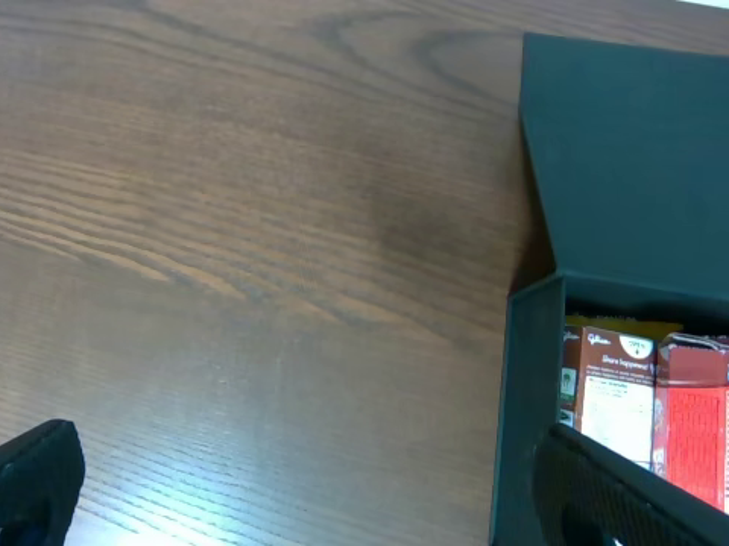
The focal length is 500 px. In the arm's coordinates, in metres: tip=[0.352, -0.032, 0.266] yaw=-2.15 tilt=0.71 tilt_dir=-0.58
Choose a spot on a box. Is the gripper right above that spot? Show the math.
Box: at (658, 173)
Going straight down, the gripper lands at: (301, 413)
Offset right in the picture ≈ 0.264 m
Offset up in the picture ≈ 0.174 m
Picture right, in the arm's axes = (cos(yaw), sin(yaw)) = (cos(-2.15), sin(-2.15)) = (-0.547, -0.837)
Picture up, in the arm's axes = (-sin(yaw), cos(yaw)) = (0.837, -0.547)
Move = offset right × picture right + offset up × picture up = 0.264 × (-0.547, -0.837) + 0.174 × (0.837, -0.547) = (0.001, -0.316) m
Target = tip + move = (0.352, -0.032) + (0.001, -0.316) = (0.353, -0.348) m
Length of the move = √(0.001² + (-0.316)²) = 0.316 m
Lined up (within 0.02 m)? 0.316 ≥ 0.02, so no
